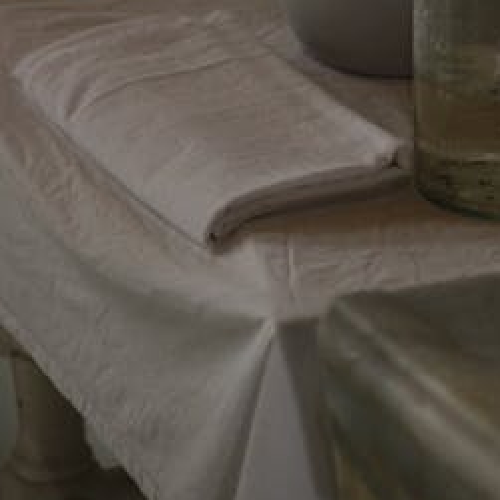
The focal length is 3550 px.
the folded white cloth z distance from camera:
2.01 metres.
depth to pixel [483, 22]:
1.94 metres.
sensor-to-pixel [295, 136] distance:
1.99 metres.
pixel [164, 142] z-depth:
1.99 metres.
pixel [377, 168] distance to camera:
1.95 metres.
